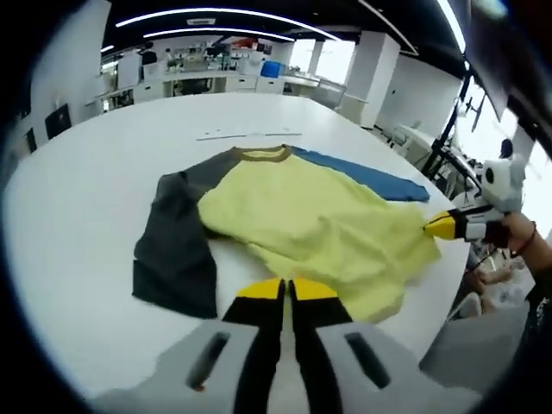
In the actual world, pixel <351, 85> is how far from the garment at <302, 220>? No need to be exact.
It comes to 4657 millimeters.
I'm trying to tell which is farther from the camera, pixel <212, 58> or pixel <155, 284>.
It would be pixel <212, 58>.
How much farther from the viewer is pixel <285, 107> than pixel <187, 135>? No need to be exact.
Roughly 358 millimeters farther from the camera.
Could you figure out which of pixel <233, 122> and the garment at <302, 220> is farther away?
Pixel <233, 122> is the more distant one.
